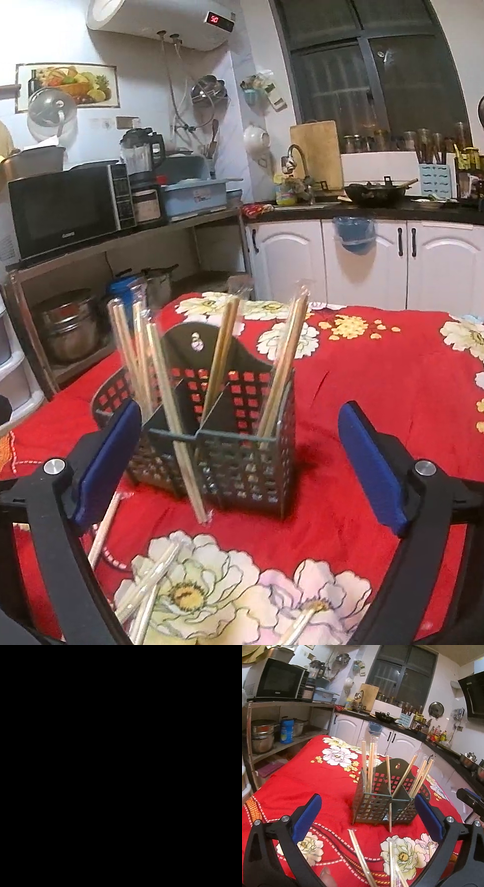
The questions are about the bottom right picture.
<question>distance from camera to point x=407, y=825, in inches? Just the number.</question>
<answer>11.0</answer>
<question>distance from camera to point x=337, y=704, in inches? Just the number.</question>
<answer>62.0</answer>
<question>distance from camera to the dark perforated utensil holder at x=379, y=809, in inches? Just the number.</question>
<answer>9.4</answer>
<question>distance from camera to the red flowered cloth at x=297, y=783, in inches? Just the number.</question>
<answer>11.7</answer>
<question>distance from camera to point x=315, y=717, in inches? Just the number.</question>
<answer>56.9</answer>
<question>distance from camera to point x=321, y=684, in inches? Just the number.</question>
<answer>42.8</answer>
